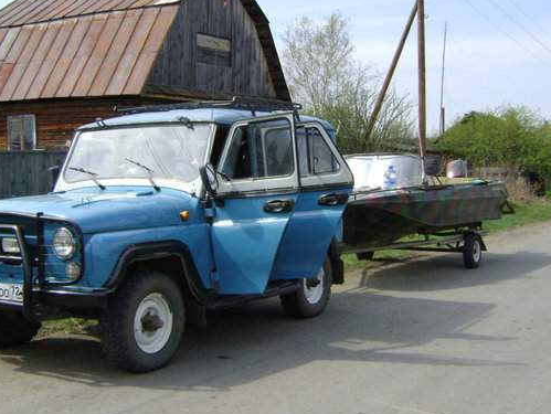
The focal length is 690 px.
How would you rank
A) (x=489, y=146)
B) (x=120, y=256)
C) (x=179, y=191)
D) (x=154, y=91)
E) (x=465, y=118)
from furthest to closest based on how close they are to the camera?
(x=465, y=118), (x=489, y=146), (x=154, y=91), (x=179, y=191), (x=120, y=256)

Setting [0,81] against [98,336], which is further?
[0,81]

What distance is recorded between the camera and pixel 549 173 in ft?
102

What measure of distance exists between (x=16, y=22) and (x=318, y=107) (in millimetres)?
10070

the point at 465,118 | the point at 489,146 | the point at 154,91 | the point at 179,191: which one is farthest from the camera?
the point at 465,118

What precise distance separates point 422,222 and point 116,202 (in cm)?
589

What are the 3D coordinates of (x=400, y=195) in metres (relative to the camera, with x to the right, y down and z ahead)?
(1.80, -0.16, 10.00)

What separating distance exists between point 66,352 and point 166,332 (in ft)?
3.68

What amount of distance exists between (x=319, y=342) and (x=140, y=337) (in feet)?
6.35

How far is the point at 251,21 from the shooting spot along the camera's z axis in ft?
78.8

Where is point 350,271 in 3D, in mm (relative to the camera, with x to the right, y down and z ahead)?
(1251, 1067, 11535)

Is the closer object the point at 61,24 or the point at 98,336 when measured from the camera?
the point at 98,336

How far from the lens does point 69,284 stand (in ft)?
17.3

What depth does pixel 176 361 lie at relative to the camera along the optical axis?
240 inches

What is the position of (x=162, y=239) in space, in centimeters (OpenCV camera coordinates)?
(-93, 27, 574)

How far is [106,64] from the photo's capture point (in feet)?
63.5

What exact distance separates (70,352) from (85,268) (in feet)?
4.79

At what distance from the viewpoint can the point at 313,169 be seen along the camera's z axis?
6.99 metres

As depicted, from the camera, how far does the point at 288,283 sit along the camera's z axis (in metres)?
7.15

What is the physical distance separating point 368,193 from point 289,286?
146 inches

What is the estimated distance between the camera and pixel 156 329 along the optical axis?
5.75 meters

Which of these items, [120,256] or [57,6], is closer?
[120,256]

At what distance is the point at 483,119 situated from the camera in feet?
104
